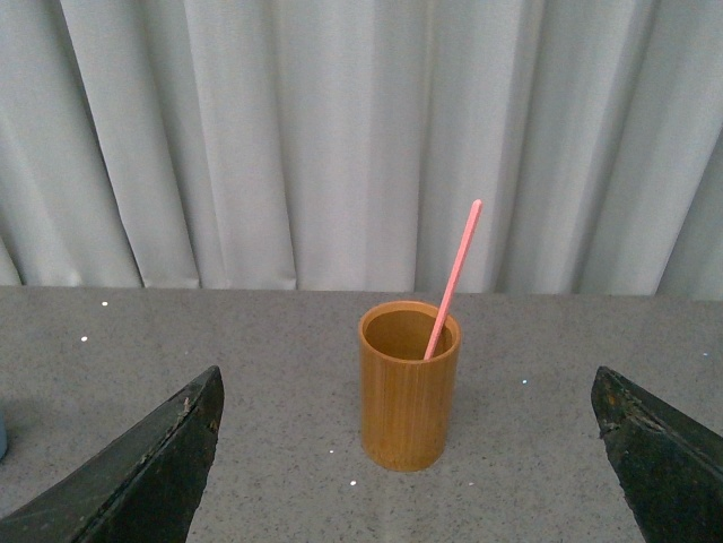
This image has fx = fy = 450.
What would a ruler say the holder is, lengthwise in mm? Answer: About 149mm.
